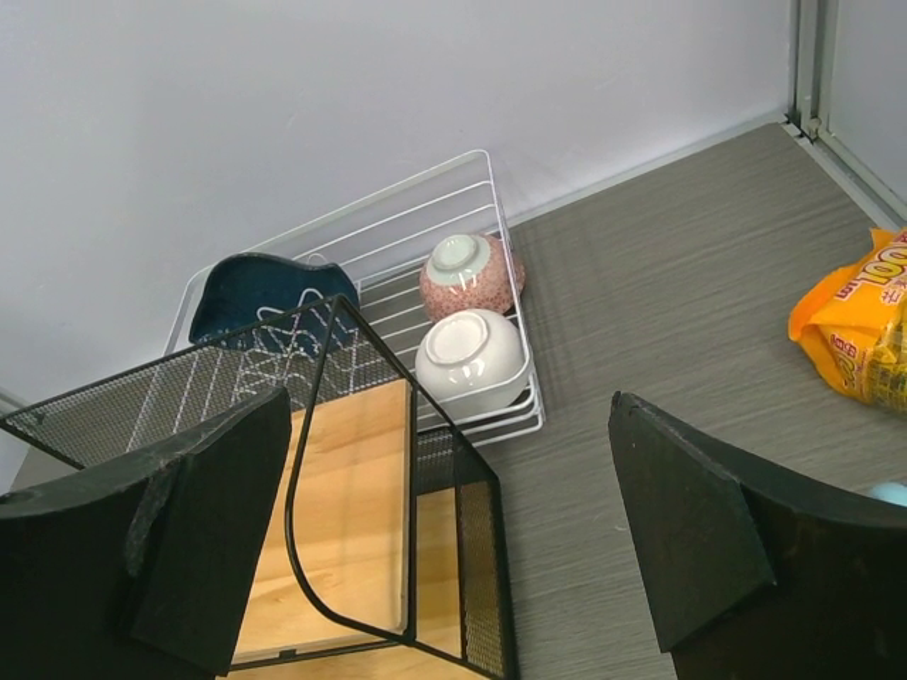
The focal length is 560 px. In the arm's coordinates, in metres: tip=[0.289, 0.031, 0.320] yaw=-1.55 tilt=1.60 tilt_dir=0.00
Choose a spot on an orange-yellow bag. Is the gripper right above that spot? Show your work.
Orange-yellow bag: pixel (848, 322)
Spot straight below the gripper: (652, 653)
Gap right in the image ≈ 0.177 m
Gap up in the image ≈ 0.163 m
Image right, in the arm's axes = (cos(yaw), sin(yaw)) = (cos(-1.55), sin(-1.55)) = (0.021, -1.000)
Image up, in the arm's axes = (-sin(yaw), cos(yaw)) = (1.000, 0.021)
Move = gap right × image right + gap up × image up = 0.177 × (0.021, -1.000) + 0.163 × (1.000, 0.021) = (0.167, -0.174) m
Goal = tip + move = (0.289, 0.031) + (0.167, -0.174) = (0.456, -0.143) m
Distance to move = √(0.167² + (-0.174)²) = 0.241 m
Lined up (within 0.02 m)? 0.241 ≥ 0.02, so no
